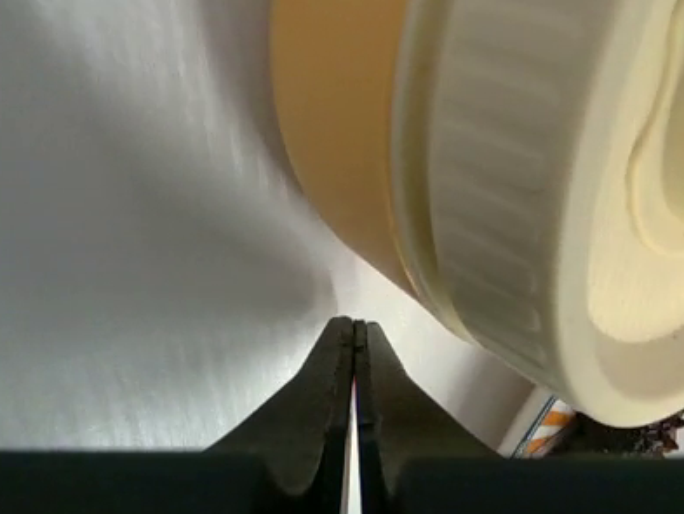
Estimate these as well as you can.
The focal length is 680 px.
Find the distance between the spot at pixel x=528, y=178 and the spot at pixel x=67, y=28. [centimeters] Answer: 6.8 cm or so.
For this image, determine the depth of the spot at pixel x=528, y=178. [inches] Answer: It's 3.0 in away.
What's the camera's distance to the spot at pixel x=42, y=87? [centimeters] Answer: It's about 9.9 cm away.
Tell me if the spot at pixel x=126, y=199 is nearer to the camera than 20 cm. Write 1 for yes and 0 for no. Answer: 1
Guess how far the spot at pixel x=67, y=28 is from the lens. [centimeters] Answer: It's about 9.8 cm away.
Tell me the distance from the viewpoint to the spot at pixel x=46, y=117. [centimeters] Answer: About 10.1 cm from the camera.
